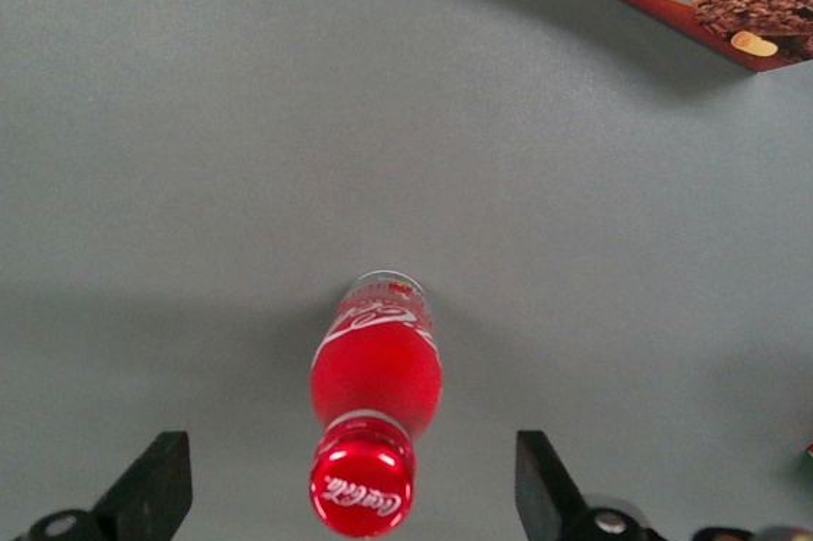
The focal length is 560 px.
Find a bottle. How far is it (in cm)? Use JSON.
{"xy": [377, 371], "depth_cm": 19.3}
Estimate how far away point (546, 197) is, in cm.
32.1
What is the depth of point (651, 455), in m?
0.341
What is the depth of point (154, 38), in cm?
30.9
